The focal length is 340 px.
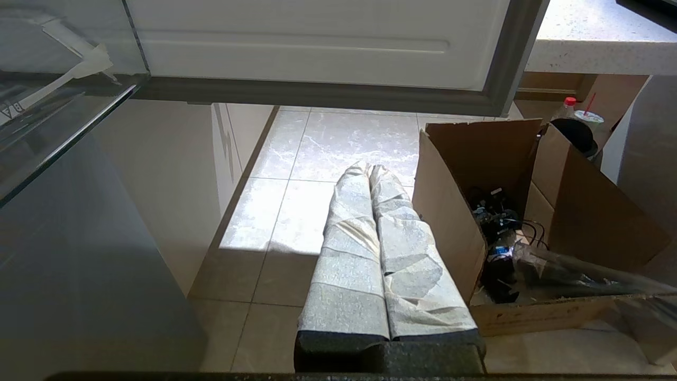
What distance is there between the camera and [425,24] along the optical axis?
27.1 centimetres

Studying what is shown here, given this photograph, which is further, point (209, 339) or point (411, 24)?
point (209, 339)

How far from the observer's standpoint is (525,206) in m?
1.144

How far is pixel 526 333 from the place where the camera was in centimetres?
94.1

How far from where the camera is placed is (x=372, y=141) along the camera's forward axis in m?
1.606

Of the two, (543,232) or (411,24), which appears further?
(543,232)

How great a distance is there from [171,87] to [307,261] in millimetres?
874

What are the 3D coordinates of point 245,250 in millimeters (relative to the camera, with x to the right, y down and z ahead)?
(-311, 191, 1161)

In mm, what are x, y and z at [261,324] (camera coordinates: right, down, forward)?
(-220, 374, 981)

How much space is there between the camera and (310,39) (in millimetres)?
286

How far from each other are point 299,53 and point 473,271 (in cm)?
64.1

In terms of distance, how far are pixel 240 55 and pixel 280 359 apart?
2.745 ft

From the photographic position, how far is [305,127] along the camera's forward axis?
1.674 metres

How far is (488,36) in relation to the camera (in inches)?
10.78

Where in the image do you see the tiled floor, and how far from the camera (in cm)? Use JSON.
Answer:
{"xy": [286, 212], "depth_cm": 128.7}

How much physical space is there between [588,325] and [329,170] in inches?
39.86

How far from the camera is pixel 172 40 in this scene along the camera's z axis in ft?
0.968

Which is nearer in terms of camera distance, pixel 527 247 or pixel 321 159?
pixel 527 247
